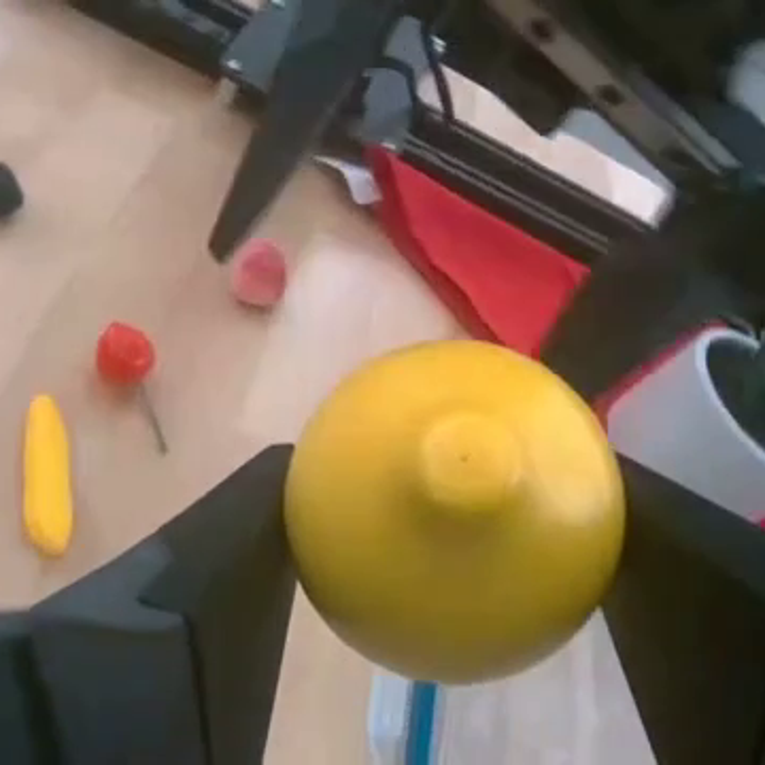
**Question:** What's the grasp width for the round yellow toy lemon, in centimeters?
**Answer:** I'd estimate 4.1 cm.

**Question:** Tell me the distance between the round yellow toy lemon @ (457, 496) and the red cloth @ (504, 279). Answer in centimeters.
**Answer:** roughly 38.4 cm

